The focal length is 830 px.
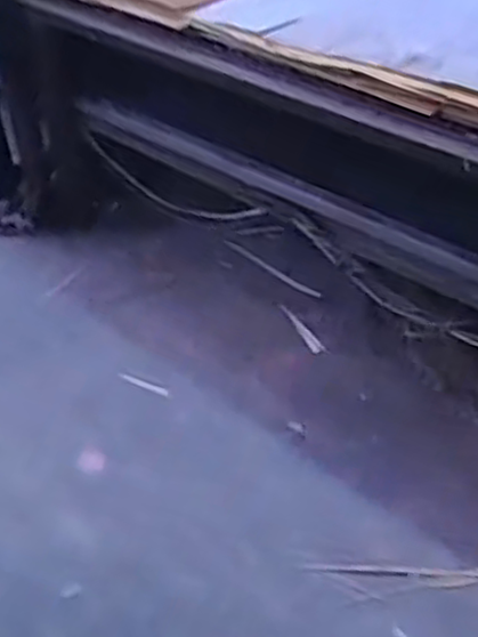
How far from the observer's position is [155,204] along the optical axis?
2.568 metres

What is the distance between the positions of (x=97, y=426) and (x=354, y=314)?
786 mm

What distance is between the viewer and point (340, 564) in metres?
1.618

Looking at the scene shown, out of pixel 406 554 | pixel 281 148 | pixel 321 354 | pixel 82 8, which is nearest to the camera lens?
pixel 406 554

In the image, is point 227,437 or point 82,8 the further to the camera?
point 82,8

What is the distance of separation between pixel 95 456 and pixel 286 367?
554 millimetres

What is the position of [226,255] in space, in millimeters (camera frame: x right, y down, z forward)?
(-36, -188, 2473)

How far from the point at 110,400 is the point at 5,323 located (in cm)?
50.1

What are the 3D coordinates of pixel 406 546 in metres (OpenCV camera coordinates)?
(0.339, 0.460, 1.637)

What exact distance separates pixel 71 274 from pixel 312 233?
0.848 m

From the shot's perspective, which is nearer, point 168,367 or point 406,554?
point 406,554

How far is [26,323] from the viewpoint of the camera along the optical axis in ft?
7.776

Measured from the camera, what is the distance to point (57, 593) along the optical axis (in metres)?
1.645

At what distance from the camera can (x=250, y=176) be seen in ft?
6.960

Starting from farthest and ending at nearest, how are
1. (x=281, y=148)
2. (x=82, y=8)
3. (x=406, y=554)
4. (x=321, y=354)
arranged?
1. (x=82, y=8)
2. (x=321, y=354)
3. (x=281, y=148)
4. (x=406, y=554)

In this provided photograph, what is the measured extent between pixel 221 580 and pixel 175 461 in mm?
353

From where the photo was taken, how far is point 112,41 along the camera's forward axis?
2289 mm

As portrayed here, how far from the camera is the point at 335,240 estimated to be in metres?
1.959

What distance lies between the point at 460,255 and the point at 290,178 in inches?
19.10

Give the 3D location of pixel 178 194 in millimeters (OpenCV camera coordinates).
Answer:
(-174, -359, 2434)

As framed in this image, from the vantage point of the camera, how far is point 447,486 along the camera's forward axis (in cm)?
174.6

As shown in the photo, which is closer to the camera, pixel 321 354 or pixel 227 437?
pixel 227 437

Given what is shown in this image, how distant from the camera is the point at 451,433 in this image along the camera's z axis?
1.865 meters
